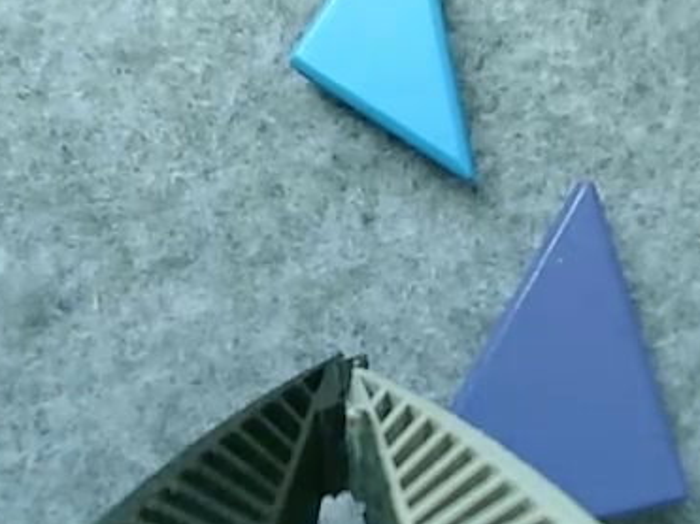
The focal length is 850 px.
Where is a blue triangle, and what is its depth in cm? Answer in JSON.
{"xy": [372, 49], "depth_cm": 12.8}
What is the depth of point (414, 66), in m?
0.127
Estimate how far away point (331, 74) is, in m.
0.130
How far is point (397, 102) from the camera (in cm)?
12.7
